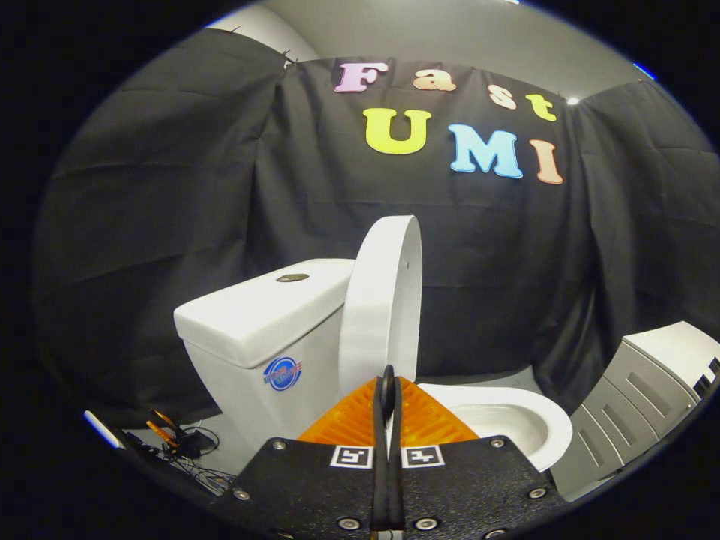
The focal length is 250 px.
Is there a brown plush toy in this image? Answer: Nope.
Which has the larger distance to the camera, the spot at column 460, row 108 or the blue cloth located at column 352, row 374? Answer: Can't see any blue cloth.
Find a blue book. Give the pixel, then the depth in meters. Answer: No blue book in view.
How far is the spot at column 558, row 358 located from the spot at column 580, row 234, in meters? Answer: 0.761
For this image, determine the depth of the spot at column 454, row 337. (Unit: meters) Answer: 1.028
is the spot at column 489, row 301 nearer to camera compared to the glossy white ceramic toilet located at column 266, row 329 Answer: Nope.
